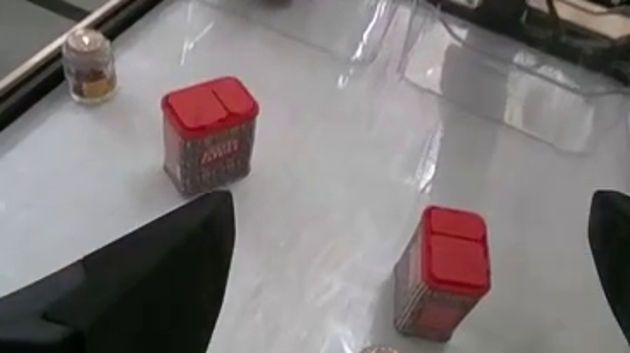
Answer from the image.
the small jar at 85,50 max extent:
6 centimeters.
the small jar at 85,50 physical width:
4 centimeters.
the small jar at 85,50 camera range:
47 centimeters.
